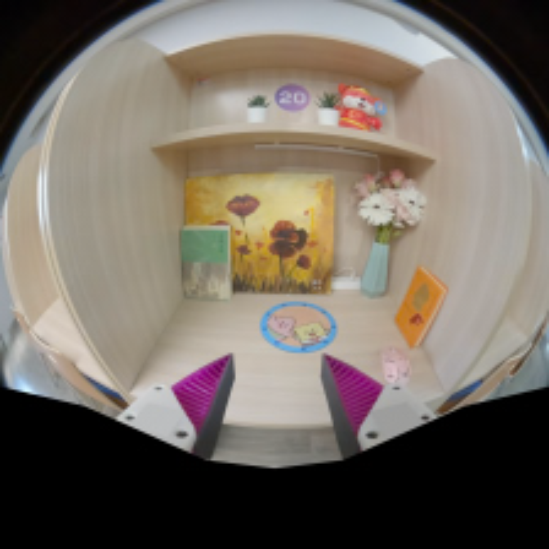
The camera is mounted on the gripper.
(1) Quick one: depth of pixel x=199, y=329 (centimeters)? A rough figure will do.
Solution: 57
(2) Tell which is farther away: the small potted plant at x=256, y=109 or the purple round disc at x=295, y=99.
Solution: purple round disc
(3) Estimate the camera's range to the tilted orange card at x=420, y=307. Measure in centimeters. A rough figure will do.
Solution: 46
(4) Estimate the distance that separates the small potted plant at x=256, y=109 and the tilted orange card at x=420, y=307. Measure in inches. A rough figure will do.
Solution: 26
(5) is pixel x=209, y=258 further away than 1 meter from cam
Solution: no
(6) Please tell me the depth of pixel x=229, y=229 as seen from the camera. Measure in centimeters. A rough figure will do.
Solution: 65
